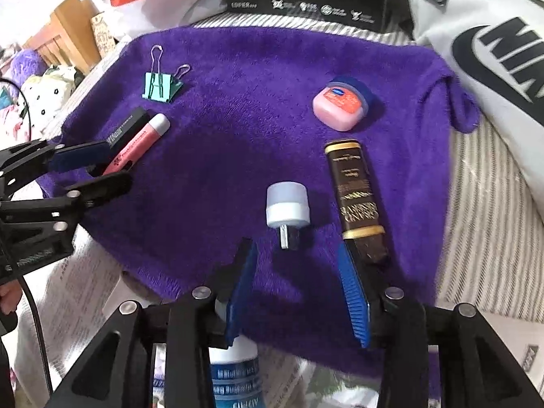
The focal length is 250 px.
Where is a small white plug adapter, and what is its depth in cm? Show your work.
Pixel: (287, 210)
Opposite edges: (286, 181), (289, 249)
Size in the image = √((289 - 286)² + (249 - 181)²) = 68 px
Actual size ≈ 3.6 cm
Distance from the camera = focal length × actual size / size in the image = 250 × 3.6 / 68 = 13.2 cm
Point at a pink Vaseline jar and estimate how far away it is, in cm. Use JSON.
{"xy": [341, 103], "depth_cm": 15.8}
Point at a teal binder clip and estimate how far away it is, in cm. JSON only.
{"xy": [161, 86], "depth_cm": 19.7}
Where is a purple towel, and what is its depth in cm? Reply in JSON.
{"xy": [252, 101], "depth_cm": 19.0}
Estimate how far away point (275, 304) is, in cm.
12.4
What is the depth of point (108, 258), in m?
0.147
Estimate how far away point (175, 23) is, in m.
0.268
